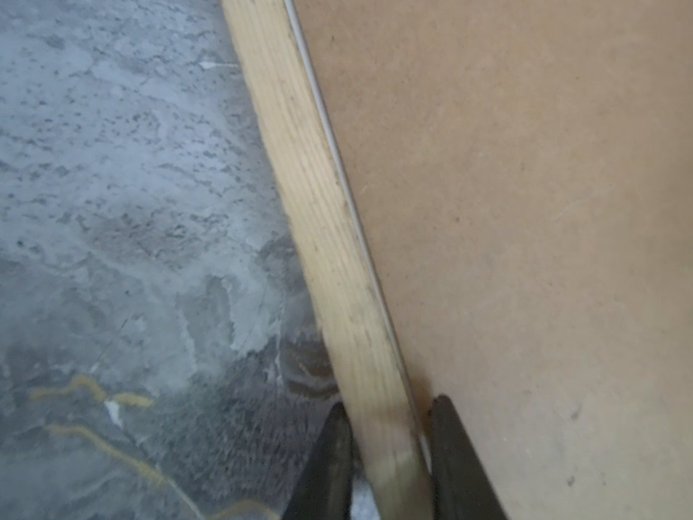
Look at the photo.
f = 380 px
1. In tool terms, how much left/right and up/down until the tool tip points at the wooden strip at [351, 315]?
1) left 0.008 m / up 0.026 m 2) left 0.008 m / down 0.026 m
1)
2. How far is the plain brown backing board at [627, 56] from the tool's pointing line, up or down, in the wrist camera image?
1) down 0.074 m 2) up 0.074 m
2)
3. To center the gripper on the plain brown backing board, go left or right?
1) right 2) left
1)
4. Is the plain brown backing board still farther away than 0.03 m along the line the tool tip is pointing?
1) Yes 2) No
1)
